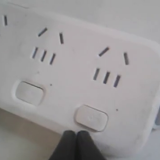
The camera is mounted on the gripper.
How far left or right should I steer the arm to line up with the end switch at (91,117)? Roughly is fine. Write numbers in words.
Right by one centimetre.
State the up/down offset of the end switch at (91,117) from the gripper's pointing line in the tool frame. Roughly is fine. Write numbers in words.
Up by two centimetres.
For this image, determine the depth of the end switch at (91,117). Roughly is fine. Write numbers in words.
Twelve centimetres.
